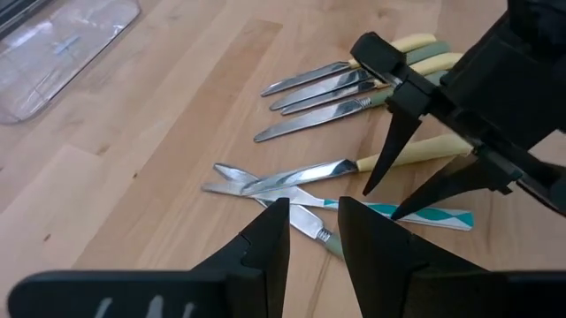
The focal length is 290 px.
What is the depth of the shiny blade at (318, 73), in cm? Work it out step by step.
Physical span ≈ 10.8 cm
Edge pixels: (261, 92), (349, 63)
Span in pixels = √((349 − 261)² + (92 − 63)²) = 93 px
Distance from the camera = focal length × physical span / span in pixels = 290 × 10.8 / 93 = 33.7 cm
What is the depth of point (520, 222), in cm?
23.5
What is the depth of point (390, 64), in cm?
20.4
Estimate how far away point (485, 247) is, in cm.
22.5
